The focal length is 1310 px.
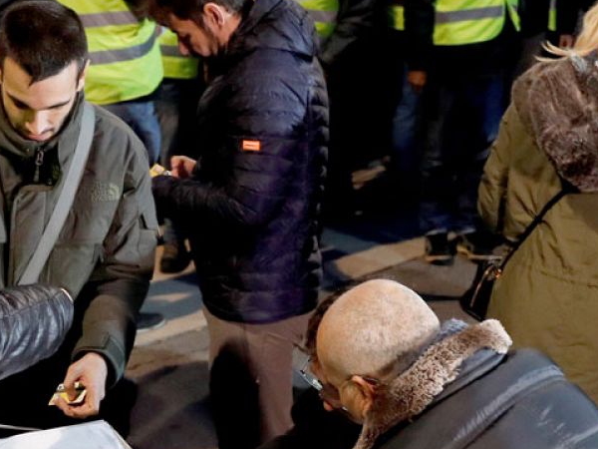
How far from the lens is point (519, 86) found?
365 centimetres

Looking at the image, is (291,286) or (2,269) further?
(291,286)

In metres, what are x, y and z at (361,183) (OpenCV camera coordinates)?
(0.39, -0.26, 8.34)

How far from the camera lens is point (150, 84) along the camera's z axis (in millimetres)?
6304

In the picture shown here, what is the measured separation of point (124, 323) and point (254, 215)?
606mm

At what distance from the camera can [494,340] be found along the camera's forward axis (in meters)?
2.47

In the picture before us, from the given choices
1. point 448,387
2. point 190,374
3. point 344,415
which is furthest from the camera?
point 190,374

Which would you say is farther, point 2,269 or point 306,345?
point 2,269

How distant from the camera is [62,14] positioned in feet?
10.8

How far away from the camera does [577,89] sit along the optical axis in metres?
3.50

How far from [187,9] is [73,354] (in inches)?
43.2

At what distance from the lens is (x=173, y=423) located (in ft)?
17.1

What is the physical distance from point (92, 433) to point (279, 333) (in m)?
1.22

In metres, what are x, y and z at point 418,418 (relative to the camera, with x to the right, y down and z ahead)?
(0.21, 0.35, 2.37)

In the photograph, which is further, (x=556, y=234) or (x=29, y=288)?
(x=556, y=234)

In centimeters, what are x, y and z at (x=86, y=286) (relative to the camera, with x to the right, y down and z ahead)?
(-59, 17, 360)

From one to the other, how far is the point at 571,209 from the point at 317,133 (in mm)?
837

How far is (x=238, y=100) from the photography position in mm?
3860

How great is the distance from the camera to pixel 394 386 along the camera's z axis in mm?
2404

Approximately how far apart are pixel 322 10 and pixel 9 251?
405 centimetres

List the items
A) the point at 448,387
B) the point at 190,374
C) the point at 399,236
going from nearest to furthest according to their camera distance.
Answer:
the point at 448,387, the point at 190,374, the point at 399,236

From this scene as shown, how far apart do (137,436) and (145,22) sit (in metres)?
2.09

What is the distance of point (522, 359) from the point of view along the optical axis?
2486 mm
